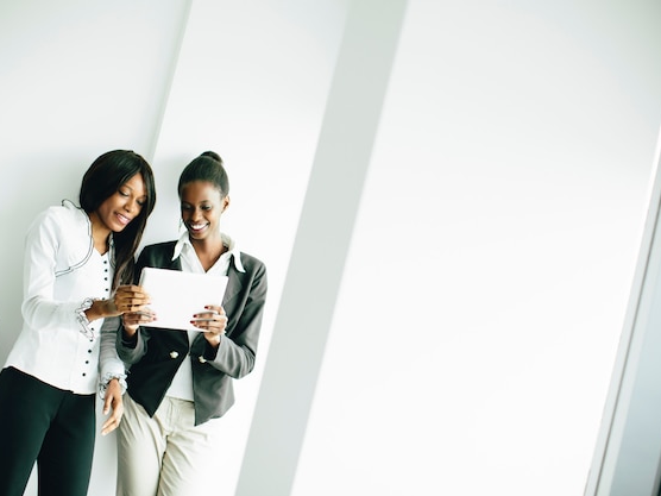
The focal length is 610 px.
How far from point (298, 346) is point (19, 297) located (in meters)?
1.71

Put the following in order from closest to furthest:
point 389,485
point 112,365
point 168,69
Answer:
point 389,485, point 112,365, point 168,69

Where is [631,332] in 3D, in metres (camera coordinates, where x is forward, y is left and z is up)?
(1.40, -0.68, -0.19)

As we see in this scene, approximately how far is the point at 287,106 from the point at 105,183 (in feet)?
3.06

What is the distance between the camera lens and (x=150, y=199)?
225cm

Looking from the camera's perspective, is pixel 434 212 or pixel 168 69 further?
pixel 168 69

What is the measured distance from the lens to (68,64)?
2420mm

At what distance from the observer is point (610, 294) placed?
1392mm

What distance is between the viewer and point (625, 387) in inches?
54.1

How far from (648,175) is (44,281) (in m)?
1.78

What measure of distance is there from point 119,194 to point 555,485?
5.41ft

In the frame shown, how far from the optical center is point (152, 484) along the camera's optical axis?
7.59ft

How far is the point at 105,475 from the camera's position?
248 centimetres

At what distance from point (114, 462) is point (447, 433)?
1.76 meters

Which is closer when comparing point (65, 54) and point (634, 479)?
point (634, 479)

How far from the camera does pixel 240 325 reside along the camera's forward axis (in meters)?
2.42

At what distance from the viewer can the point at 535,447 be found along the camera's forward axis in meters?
1.33

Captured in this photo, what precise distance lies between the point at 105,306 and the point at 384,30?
1293 millimetres

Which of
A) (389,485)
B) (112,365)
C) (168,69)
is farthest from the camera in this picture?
(168,69)

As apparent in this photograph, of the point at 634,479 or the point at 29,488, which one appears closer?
the point at 634,479

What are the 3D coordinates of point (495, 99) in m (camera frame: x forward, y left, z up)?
(1.23, -0.33, 0.30)

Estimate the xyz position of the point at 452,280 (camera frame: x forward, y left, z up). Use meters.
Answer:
(1.22, -0.24, -0.06)

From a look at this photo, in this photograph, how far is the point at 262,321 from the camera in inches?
103
